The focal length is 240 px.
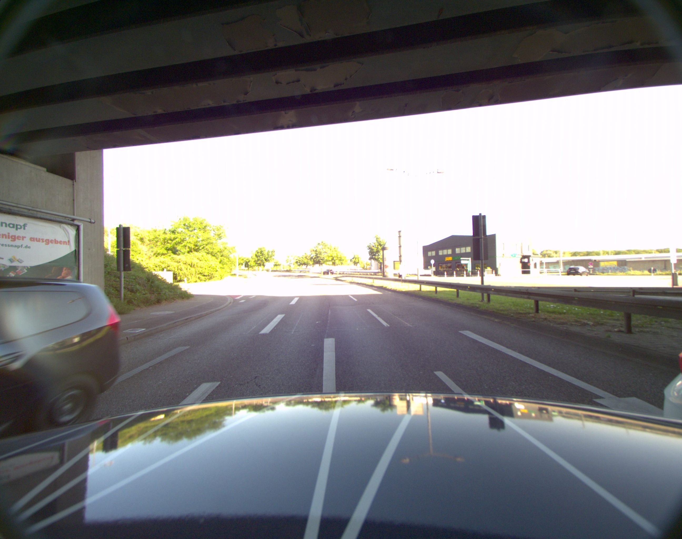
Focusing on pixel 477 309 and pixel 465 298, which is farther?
pixel 465 298

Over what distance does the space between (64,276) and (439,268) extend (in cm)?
5454

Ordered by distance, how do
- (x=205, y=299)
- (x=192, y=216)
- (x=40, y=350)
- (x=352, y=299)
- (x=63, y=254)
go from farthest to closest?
(x=192, y=216)
(x=205, y=299)
(x=352, y=299)
(x=63, y=254)
(x=40, y=350)

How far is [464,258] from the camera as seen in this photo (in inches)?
1626

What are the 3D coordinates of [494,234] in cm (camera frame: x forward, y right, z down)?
(4140, 2636, -659)

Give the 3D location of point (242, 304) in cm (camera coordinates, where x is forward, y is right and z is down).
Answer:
(1383, -576, 188)

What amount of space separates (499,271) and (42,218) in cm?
4919

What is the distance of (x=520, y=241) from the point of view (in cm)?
4371

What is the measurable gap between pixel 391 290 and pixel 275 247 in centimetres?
4639

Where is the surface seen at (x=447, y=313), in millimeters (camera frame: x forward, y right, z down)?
(8784, 3863, 1509)

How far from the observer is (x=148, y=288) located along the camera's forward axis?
12.4 m

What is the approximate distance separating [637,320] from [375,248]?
167ft

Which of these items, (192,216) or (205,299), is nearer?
(205,299)

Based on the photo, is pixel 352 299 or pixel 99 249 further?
pixel 352 299

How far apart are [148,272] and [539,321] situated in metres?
21.0

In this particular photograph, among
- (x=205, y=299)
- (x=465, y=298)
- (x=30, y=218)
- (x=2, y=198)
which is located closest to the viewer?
(x=2, y=198)

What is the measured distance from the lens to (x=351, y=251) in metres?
67.4

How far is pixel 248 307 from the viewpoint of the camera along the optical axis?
12620 millimetres

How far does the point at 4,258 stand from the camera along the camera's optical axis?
5.92m

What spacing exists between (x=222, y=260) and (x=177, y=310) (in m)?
48.1

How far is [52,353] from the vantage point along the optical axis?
232 centimetres

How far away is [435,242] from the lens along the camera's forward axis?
53794mm

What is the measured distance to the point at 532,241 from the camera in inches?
1773
